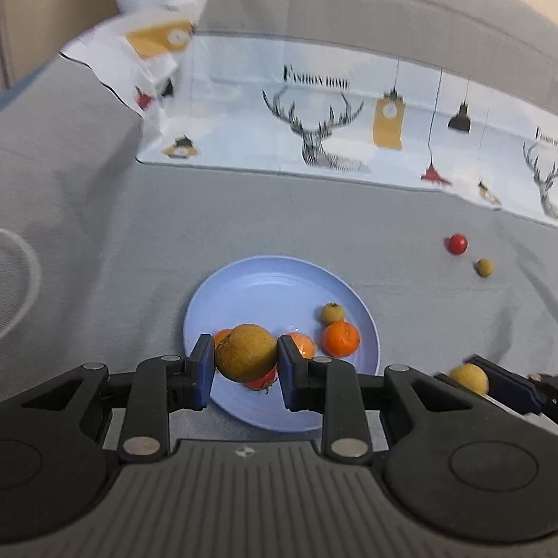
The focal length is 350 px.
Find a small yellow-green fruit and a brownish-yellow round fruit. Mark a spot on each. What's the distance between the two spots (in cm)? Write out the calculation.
Small yellow-green fruit: at (470, 376), depth ≈ 15.6 cm
Brownish-yellow round fruit: at (246, 355), depth ≈ 13.0 cm
Gap across the image ≈ 12.4 cm
Depth gap = 15.6 - 13.0 = 2.6 cm
Total distance = √(gap across the image² + depth gap²) = √(12.4² + 2.6²) = 12.7 cm
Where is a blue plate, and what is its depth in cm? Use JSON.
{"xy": [277, 293], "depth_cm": 38.3}
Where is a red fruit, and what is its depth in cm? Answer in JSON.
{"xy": [457, 243], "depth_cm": 46.8}
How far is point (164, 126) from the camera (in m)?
0.596
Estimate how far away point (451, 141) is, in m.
0.619
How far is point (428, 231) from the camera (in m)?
0.499
